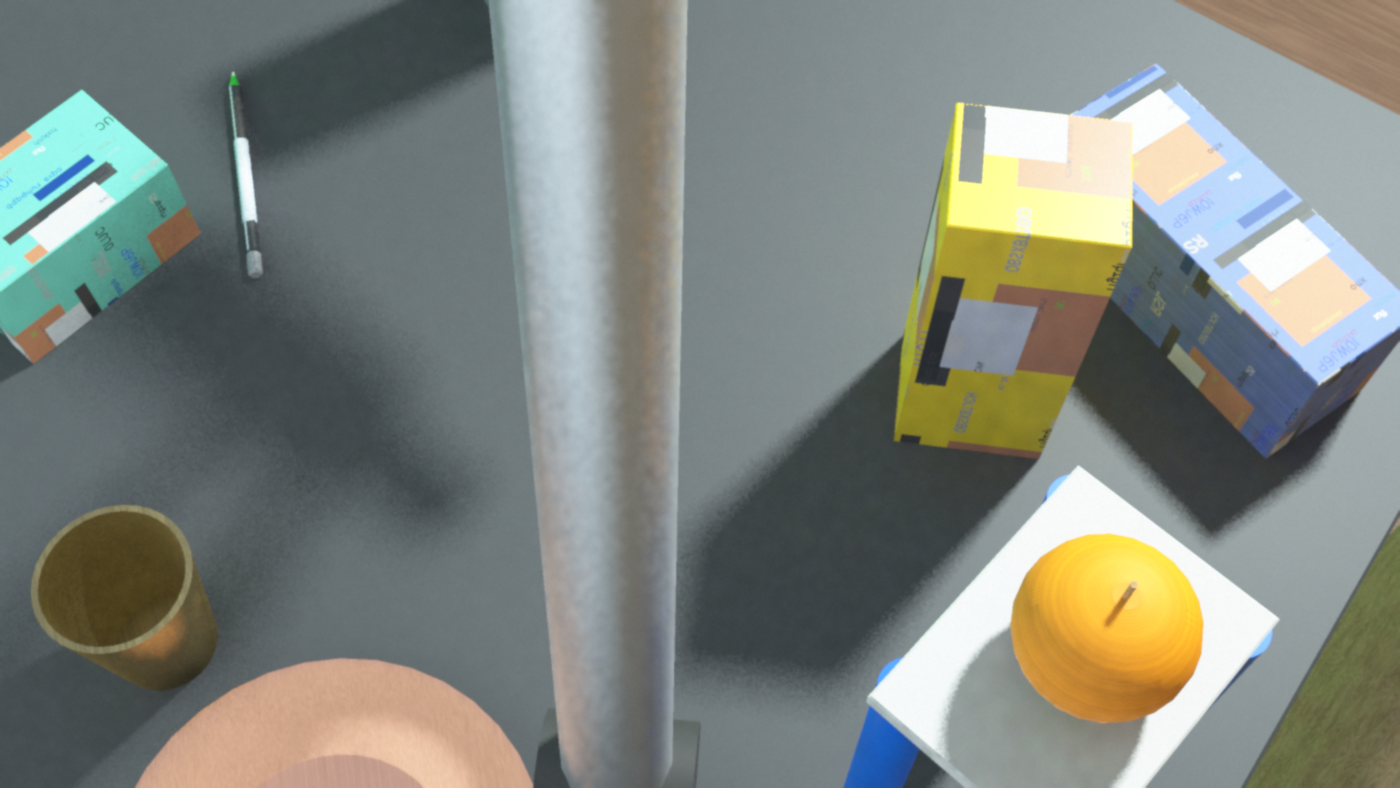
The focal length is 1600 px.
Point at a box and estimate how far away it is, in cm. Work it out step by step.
Position in the image: (1241, 272)
Edge pixels: (1139, 326), (1285, 185)
Size in the image = √((1285 − 1139)² + (326 − 185)²) = 203 px
True size ≈ 10.3 cm
Depth = focal length × true size / size in the image = 1600 × 10.3 / 203 = 81.2 cm
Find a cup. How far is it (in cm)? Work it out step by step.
Position in the image: (126, 596)
Edge pixels: (48, 545), (217, 636)
Size in the image = √((217 − 48)² + (636 − 545)²) = 192 px
True size ≈ 9.0 cm
Depth = focal length × true size / size in the image = 1600 × 9.0 / 192 = 75.0 cm
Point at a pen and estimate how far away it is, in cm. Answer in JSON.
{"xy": [245, 179], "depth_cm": 90.2}
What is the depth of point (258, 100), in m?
0.938
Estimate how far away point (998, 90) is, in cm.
94.4
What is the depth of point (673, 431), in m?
0.437
